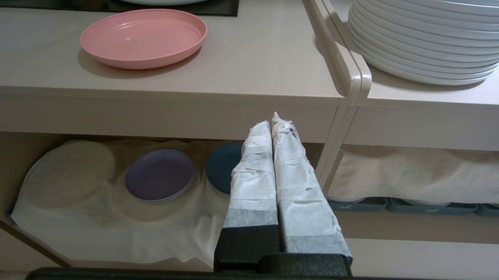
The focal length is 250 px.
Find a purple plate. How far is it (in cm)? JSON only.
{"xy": [160, 175], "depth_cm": 74.7}
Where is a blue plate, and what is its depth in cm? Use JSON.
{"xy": [222, 167], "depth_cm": 75.2}
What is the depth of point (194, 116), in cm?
36.9
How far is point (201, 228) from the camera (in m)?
0.671
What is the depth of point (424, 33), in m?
0.320
